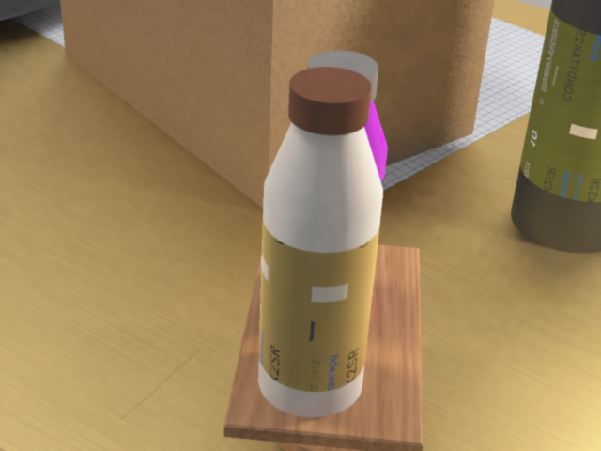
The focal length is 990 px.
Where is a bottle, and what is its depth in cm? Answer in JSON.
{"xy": [319, 247], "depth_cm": 37.3}
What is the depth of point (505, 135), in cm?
77.9
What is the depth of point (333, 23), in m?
0.629
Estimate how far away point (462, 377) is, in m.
0.545
